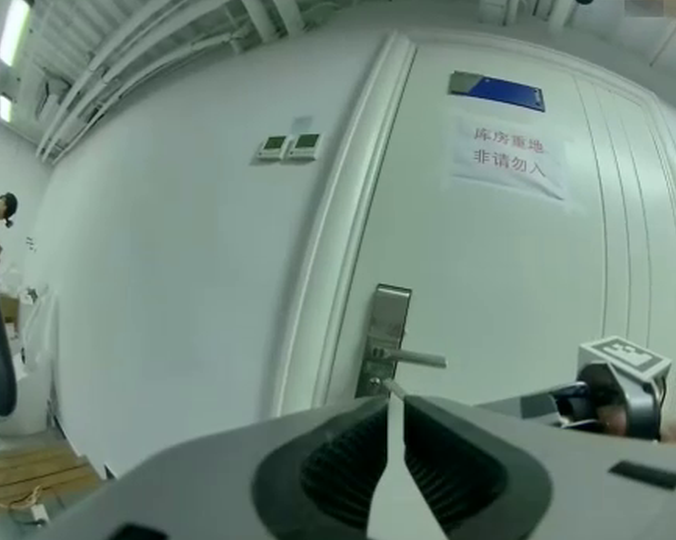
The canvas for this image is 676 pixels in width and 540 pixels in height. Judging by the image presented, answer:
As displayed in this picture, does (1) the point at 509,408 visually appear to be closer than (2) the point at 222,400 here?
Yes

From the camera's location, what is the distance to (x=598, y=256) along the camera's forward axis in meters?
0.322

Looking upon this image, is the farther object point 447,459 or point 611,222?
point 611,222

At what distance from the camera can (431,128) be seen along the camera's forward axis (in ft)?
1.716

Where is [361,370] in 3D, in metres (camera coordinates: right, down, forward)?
(0.041, 0.197, 0.437)

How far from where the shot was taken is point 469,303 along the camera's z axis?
1.336 ft

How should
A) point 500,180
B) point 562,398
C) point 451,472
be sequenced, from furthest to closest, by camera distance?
1. point 500,180
2. point 562,398
3. point 451,472

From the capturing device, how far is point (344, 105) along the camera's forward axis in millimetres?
634

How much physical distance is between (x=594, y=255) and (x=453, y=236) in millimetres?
337

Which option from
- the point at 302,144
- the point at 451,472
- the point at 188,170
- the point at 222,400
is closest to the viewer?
the point at 451,472

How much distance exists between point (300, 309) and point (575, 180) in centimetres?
72.0

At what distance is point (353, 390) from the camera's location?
441mm

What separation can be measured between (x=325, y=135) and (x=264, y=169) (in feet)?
0.645

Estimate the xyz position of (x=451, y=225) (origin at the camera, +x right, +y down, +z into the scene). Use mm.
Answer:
(236, -98, 453)

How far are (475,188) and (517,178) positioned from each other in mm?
110

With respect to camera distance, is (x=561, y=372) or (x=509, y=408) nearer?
(x=509, y=408)

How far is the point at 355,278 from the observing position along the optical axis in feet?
1.628

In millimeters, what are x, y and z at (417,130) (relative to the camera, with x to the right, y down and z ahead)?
(188, -364, 534)

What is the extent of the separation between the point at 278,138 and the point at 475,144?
0.550m

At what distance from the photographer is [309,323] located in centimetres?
49.3

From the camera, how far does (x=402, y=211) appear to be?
19.55 inches

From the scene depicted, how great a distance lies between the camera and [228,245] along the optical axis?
63.7cm

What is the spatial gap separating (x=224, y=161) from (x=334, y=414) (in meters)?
0.863
